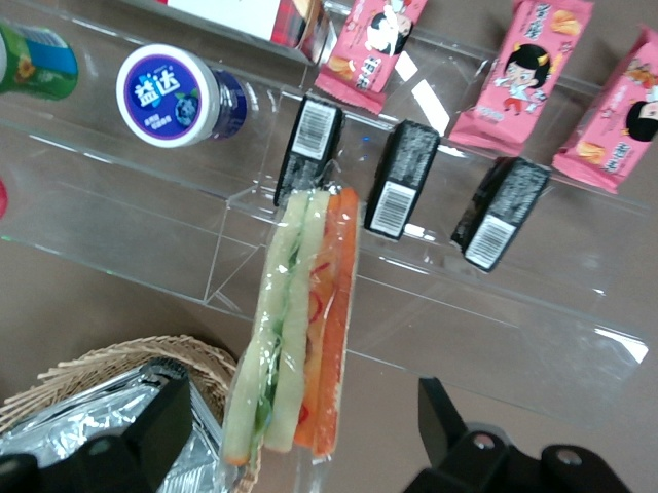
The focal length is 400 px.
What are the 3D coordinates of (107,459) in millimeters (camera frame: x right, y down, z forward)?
(-53, 50, 91)

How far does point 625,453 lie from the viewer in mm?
448

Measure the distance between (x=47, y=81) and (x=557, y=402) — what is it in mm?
424

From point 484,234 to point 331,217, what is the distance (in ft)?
0.34

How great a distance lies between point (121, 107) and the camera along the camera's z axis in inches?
8.85

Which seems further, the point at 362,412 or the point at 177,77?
the point at 362,412

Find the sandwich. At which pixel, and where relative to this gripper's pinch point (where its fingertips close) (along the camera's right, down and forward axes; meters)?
[299,329], offset (-0.007, -0.013, 0.042)

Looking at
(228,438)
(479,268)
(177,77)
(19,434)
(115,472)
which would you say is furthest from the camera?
(19,434)

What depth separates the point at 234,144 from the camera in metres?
0.39

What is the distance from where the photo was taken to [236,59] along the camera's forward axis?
0.35m

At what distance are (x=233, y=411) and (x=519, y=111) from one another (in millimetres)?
289

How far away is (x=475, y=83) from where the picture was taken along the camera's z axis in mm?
360

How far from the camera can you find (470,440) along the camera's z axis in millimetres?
96

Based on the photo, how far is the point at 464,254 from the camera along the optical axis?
26.3cm

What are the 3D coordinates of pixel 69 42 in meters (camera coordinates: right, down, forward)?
(-0.246, -0.191, 0.366)

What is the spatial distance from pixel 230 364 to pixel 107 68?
320 millimetres

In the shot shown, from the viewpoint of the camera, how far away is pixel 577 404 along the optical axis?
0.28 meters

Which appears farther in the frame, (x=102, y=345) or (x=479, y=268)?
(x=102, y=345)
